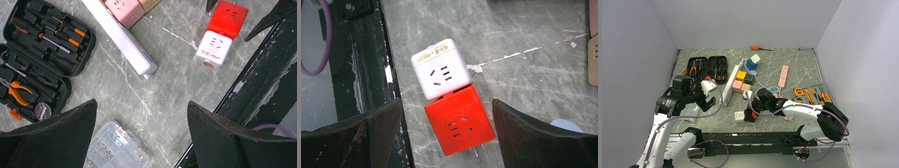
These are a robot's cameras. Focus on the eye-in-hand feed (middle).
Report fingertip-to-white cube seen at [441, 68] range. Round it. Distance is 4 centimeters.
